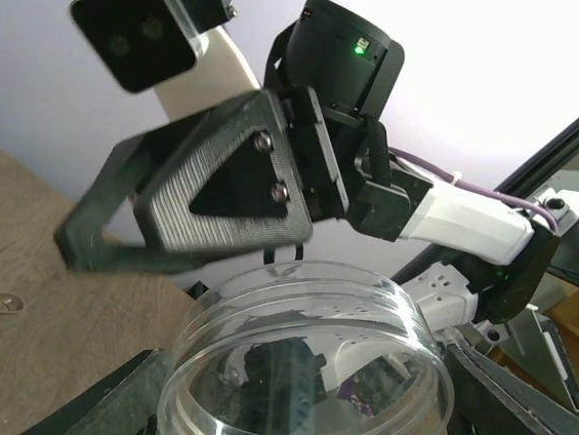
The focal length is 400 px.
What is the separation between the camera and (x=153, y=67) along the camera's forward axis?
0.577 feet

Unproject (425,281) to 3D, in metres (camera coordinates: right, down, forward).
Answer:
(0.157, 0.074, 0.454)

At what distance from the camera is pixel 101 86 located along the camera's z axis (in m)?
0.589

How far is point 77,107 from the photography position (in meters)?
0.592

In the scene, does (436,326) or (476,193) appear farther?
(436,326)

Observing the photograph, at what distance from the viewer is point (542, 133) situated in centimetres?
71.8

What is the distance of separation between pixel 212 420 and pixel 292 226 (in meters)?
0.087

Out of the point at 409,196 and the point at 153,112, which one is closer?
the point at 409,196

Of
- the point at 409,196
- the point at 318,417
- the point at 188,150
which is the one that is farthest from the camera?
the point at 409,196

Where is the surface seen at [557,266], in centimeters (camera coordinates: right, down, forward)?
(44.6, 8.1, 64.3)

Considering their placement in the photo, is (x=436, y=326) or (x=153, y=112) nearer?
(x=436, y=326)

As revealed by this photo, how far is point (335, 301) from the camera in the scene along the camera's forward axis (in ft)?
0.259

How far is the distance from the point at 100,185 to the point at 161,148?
44 millimetres

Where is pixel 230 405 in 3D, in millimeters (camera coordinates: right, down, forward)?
(-14, 45, 95)

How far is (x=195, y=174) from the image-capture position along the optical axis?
0.423ft

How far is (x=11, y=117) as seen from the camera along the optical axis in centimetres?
58.3

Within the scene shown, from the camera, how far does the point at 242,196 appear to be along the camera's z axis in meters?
0.163

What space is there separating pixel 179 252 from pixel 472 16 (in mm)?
683

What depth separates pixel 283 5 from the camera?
1.916ft

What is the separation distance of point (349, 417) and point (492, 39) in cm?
71.6

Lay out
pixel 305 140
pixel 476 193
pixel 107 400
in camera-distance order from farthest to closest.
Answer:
pixel 476 193, pixel 305 140, pixel 107 400

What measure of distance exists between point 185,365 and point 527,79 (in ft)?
2.565

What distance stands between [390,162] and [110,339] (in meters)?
0.352
